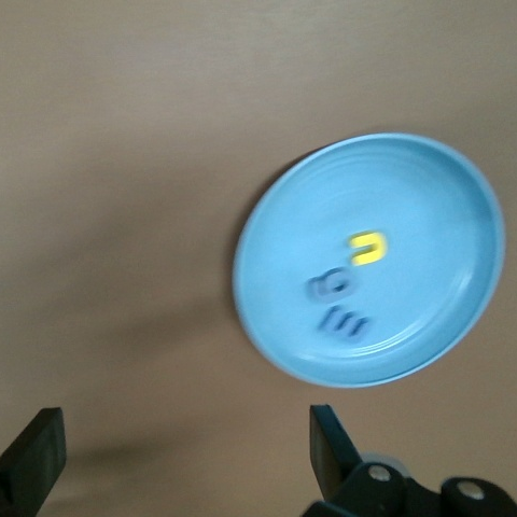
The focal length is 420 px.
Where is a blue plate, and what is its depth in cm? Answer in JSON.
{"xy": [271, 312], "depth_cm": 32.7}
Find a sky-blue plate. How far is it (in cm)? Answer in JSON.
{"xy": [341, 290], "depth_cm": 32.8}
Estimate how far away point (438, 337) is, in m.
0.334
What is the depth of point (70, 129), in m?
0.281
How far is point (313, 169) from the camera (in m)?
0.290
